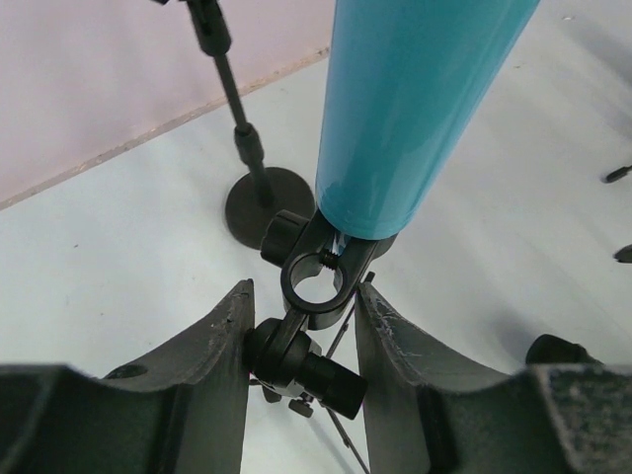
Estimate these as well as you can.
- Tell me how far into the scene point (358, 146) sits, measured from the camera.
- 9.1 cm or so.
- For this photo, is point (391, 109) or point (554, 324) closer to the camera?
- I'd say point (391, 109).
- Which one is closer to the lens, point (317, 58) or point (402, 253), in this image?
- Point (402, 253) is in front.
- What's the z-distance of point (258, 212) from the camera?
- I'd say 50.6 cm.
